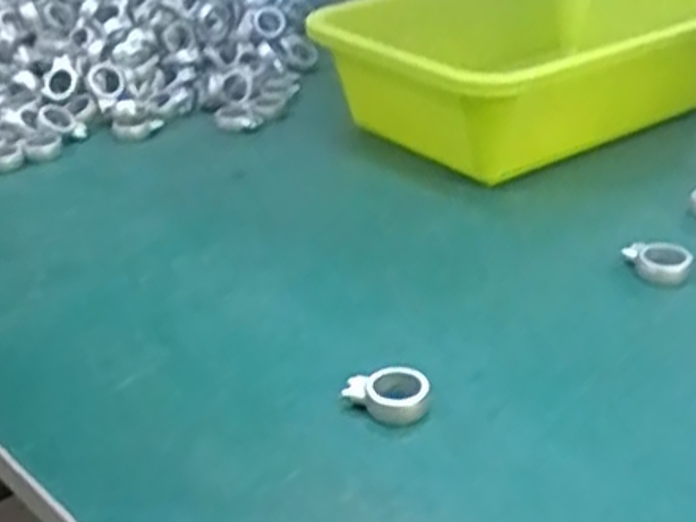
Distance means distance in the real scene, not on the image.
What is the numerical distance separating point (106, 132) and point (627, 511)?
0.471m

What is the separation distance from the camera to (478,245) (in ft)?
1.666

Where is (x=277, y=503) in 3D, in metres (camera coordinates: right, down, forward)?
(-0.025, 0.088, 0.349)

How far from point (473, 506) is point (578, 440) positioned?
2.13 inches

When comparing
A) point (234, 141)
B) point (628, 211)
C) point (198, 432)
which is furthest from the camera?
point (234, 141)

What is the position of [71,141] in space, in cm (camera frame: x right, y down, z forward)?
(-18.8, -8.1, 66.1)

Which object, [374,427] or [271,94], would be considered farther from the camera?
[271,94]

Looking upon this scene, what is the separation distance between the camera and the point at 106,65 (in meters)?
0.698

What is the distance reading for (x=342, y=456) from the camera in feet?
1.211

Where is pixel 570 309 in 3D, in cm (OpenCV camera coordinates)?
(10.4, 2.3, 45.4)

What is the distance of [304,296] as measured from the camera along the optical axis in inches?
18.91

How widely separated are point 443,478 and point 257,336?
0.413 ft

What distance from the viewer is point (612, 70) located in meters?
0.551

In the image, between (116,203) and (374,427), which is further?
(116,203)

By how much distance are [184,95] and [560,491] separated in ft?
1.509

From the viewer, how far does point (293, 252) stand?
0.519 m

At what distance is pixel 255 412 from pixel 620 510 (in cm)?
14.6

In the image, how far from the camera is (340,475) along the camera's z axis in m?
0.359

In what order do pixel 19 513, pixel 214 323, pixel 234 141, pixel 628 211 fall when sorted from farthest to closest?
1. pixel 19 513
2. pixel 234 141
3. pixel 628 211
4. pixel 214 323

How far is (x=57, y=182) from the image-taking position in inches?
23.56

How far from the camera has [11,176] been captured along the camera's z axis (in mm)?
620

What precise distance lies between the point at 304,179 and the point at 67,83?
20.0 centimetres

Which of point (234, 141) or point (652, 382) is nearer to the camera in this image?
point (652, 382)
